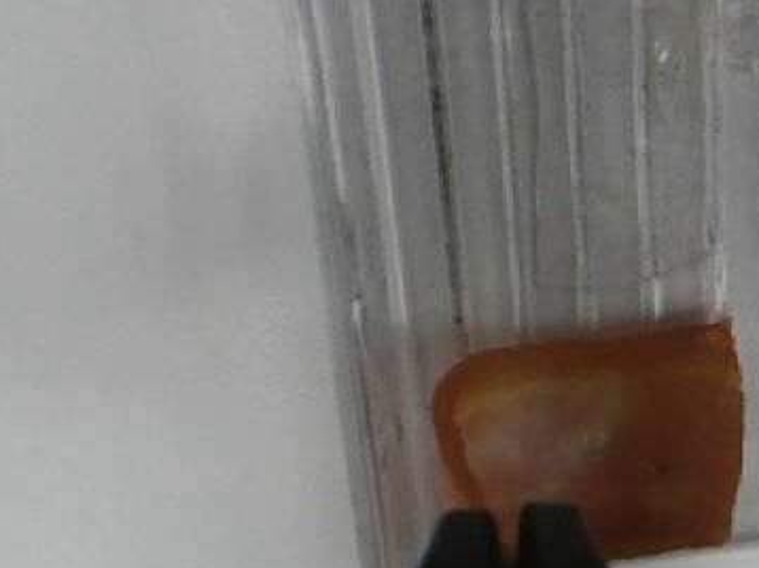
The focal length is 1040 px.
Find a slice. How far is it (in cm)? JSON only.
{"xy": [622, 429], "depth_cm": 18.2}
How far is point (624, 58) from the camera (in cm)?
16.6
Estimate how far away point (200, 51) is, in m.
0.16
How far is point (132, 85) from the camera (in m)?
0.16
